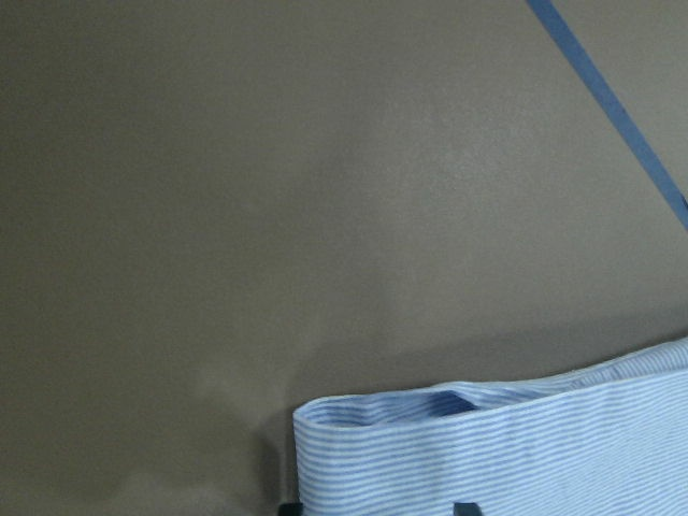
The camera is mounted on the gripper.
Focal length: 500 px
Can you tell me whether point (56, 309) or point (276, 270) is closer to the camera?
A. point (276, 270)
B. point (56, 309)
B.
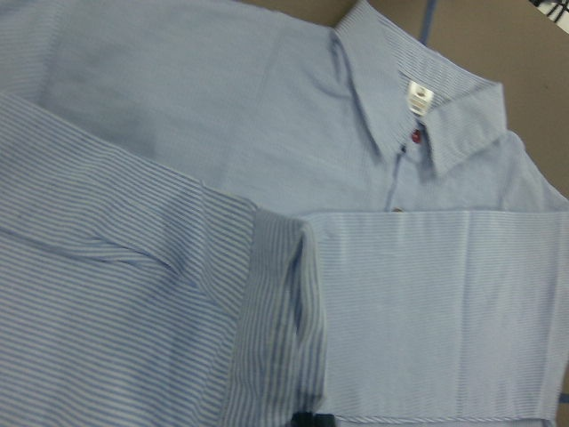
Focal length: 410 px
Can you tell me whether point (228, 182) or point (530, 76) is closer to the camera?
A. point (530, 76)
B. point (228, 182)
B.
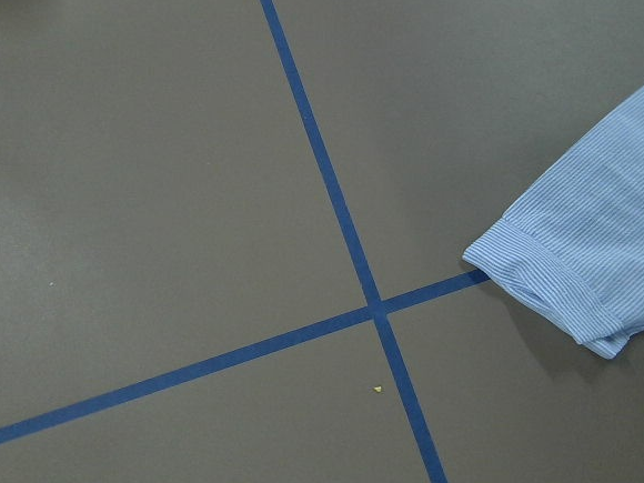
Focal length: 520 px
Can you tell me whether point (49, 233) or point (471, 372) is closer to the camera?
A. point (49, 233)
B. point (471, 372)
B.
